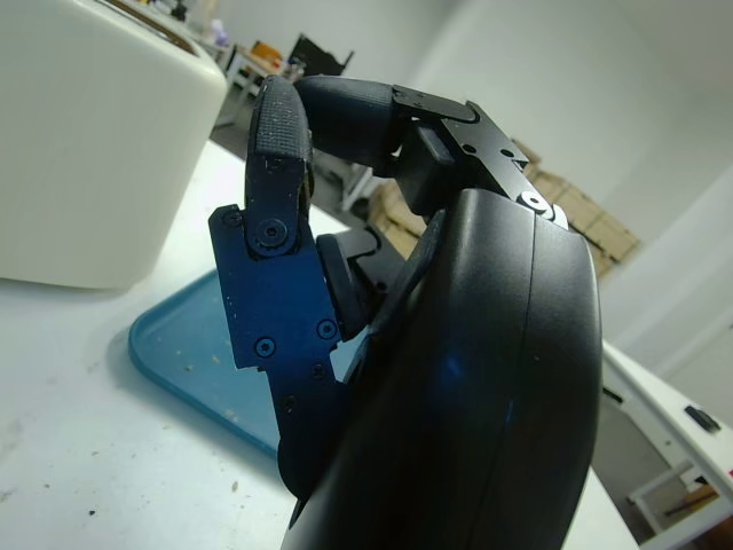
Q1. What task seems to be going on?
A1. Possibly a robot hand working around a tray and appliance

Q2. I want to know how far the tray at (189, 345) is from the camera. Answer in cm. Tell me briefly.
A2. From the viewpoint of this photo, the tray at (189, 345) is 22.1 centimeters away.

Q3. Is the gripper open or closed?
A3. The robot hand's fingers are curled, so it looks mostly closed.

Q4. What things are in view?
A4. Black robot hand, blue tray, cream appliance, white table, cardboard boxes

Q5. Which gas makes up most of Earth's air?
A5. Nitrogen

